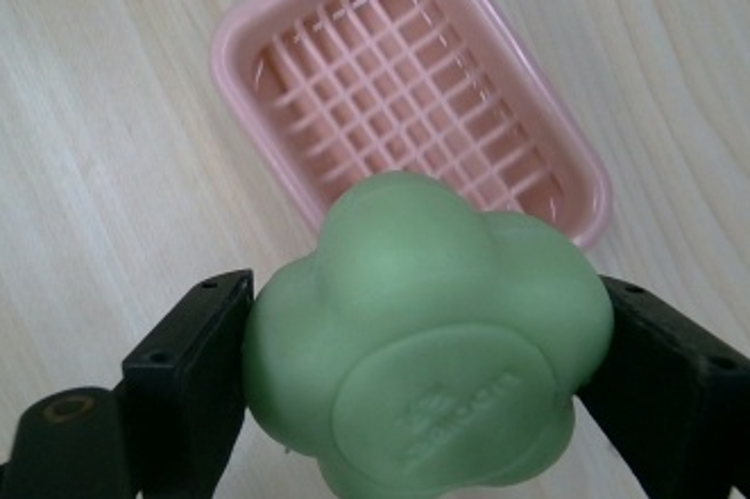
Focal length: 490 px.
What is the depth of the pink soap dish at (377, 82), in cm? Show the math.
True span ≈ 10.7 cm
Edge pixels: (225, 96), (571, 123)
Span in the image = √((571 - 225)² + (123 - 96)²) = 347 px
Depth = focal length · true span / span in the image = 490 · 10.7 / 347 = 15.1 cm
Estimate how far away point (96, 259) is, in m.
0.177
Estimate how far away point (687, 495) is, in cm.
6.9
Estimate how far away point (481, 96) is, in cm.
16.7
